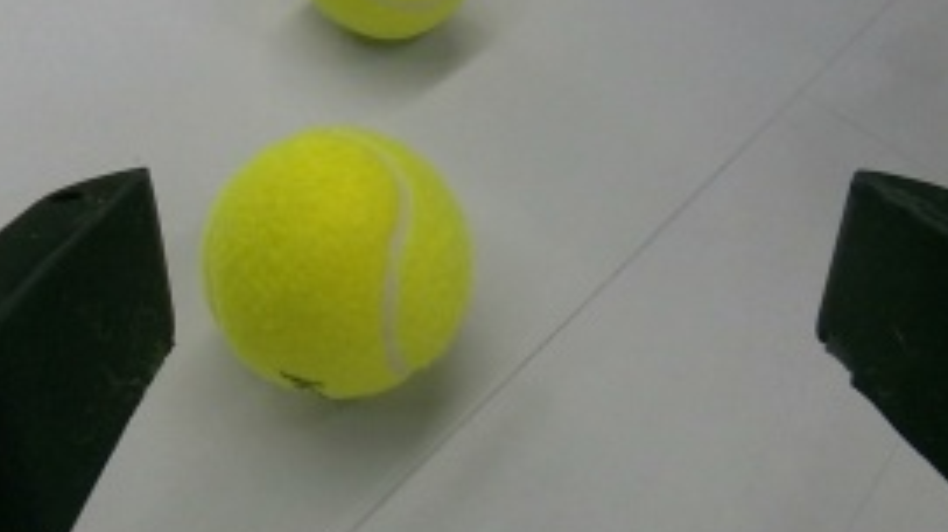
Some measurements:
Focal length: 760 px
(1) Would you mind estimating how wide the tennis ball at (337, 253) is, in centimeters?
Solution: Probably around 6.1 cm.
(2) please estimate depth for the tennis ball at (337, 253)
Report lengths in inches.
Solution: About 6.3 in from the camera.
